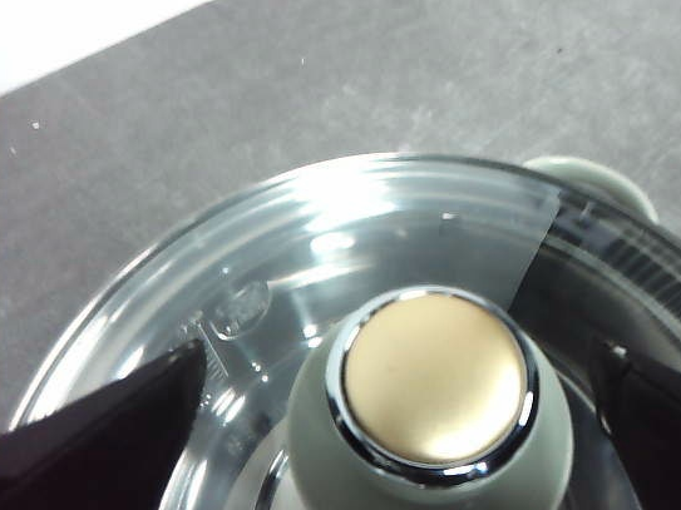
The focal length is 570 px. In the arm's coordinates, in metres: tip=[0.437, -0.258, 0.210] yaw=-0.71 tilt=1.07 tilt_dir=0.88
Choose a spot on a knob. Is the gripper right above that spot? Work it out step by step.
Knob: at (435, 406)
Going straight down, the gripper lands at: (397, 355)
Error right in the picture ≈ 0.008 m
Error up in the picture ≈ -0.014 m
Picture right, in the arm's axes = (cos(yaw), sin(yaw)) = (cos(-0.71), sin(-0.71)) = (0.758, -0.652)
Picture up, in the arm's axes = (-sin(yaw), cos(yaw)) = (0.652, 0.758)
Move = error right × picture right + error up × picture up = 0.008 × (0.758, -0.652) + (-0.014) × (0.652, 0.758) = (-0.003, -0.016) m
Target = tip + move = (0.437, -0.258) + (-0.003, -0.016) = (0.434, -0.274) m
Distance to move = √((-0.003)² + (-0.016)²) = 0.016 m
Lined up (within 0.02 m)? 0.016 < 0.02, so yes
